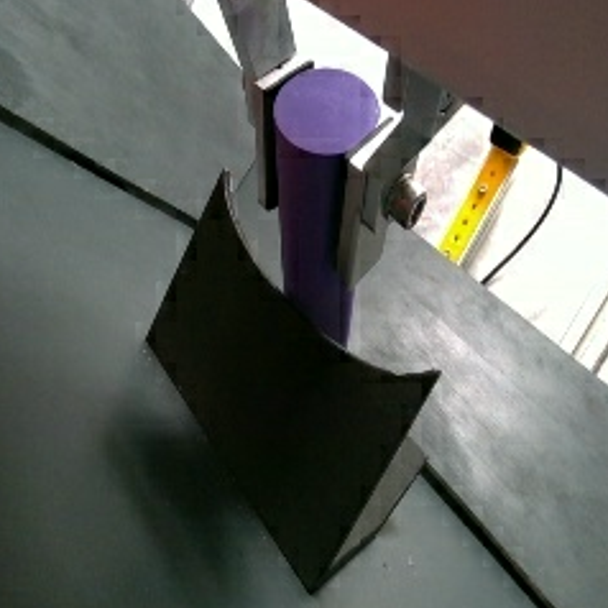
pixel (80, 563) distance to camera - 9.4 cm.
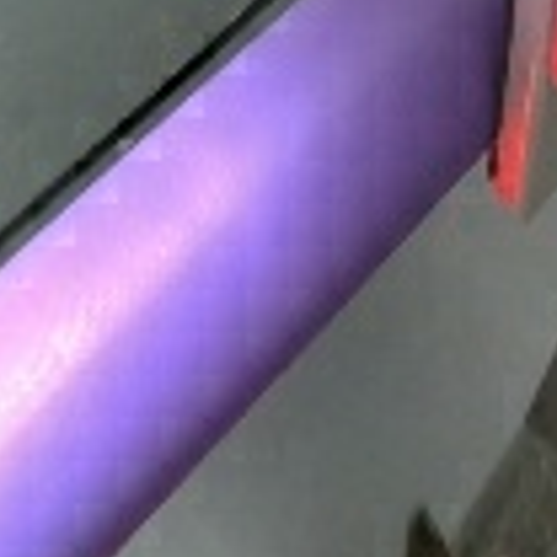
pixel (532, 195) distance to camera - 15.1 cm.
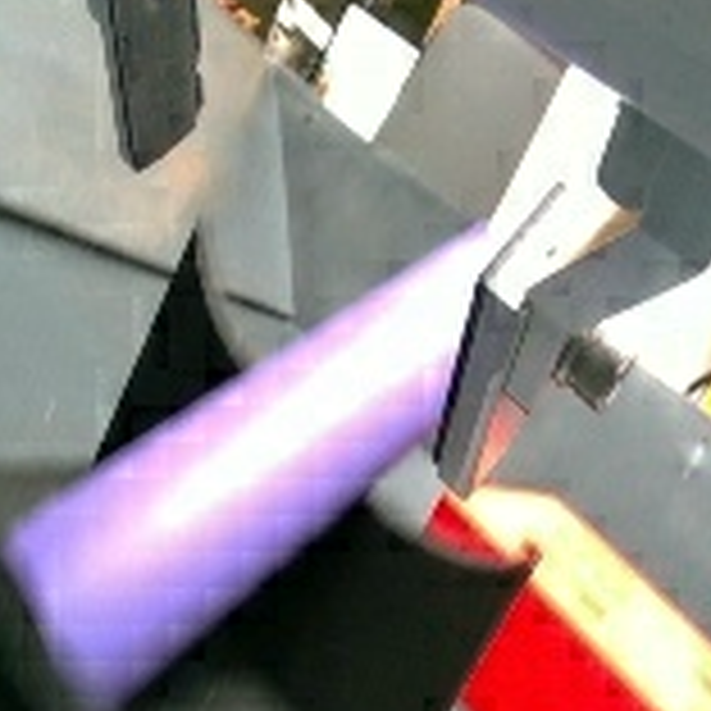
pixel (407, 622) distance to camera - 18.0 cm.
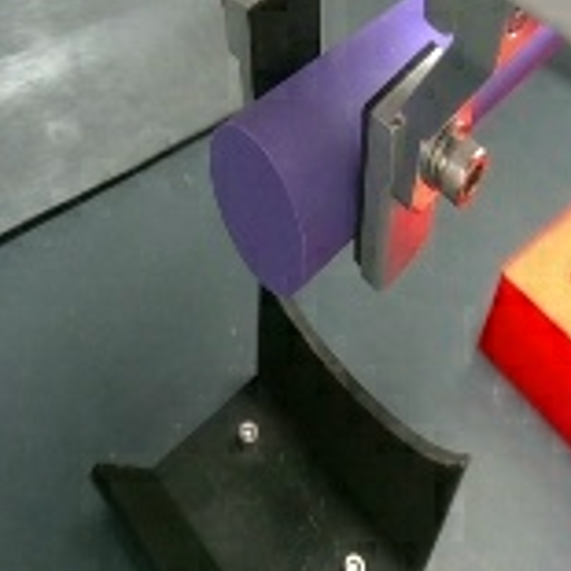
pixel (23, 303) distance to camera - 35.2 cm.
